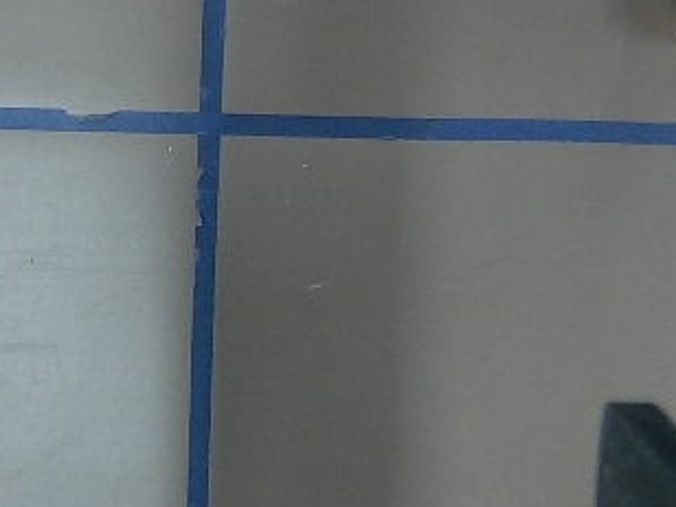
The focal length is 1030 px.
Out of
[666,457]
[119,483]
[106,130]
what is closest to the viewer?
[666,457]

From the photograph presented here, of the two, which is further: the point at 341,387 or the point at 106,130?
the point at 341,387

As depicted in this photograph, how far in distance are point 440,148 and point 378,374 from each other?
4.25 inches

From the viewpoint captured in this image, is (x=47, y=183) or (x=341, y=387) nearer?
(x=47, y=183)

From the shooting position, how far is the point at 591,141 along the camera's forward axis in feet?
1.556

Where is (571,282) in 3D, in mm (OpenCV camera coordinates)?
(106, 12, 488)

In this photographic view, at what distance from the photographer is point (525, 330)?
0.490 metres

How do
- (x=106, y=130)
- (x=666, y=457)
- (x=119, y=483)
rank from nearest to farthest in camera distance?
(x=666, y=457)
(x=106, y=130)
(x=119, y=483)

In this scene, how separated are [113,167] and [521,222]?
186mm

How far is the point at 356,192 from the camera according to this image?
463 millimetres

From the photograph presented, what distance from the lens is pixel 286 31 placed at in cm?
44.2

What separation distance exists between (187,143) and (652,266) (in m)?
0.221

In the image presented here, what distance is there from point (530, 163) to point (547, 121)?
0.020m

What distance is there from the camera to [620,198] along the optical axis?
0.482m

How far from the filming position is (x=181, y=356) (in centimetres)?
46.9

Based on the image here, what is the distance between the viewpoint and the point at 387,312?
47.9cm

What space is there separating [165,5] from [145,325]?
0.472ft

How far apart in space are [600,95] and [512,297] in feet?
0.324

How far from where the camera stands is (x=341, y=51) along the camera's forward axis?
1.467 feet

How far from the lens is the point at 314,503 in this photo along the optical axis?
19.51 inches

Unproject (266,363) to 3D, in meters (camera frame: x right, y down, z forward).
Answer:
(-0.033, 0.050, 0.476)

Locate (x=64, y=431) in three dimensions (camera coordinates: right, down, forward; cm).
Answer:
(-12.6, 8.2, 46.9)

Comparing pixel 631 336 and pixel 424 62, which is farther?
pixel 631 336
